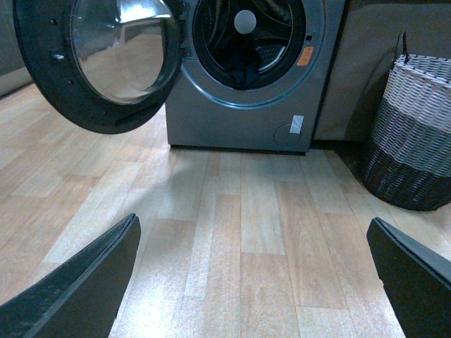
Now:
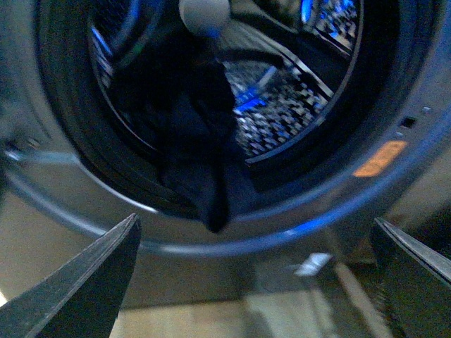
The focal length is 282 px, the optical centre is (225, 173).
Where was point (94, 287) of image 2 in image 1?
on the gripper
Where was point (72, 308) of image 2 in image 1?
on the gripper
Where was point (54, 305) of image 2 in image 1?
on the gripper
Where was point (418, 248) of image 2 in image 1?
on the gripper
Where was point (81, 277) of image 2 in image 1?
on the gripper
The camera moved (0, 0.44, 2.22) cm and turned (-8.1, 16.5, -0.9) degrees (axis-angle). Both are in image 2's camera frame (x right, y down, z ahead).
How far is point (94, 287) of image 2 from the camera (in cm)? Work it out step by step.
Same point in image 1: it moves with the camera, so can't triangulate
Depth by eye ≈ 7.1 cm
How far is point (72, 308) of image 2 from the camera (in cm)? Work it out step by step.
Same point in image 1: it moves with the camera, so can't triangulate
Depth by eye ≈ 6.3 cm
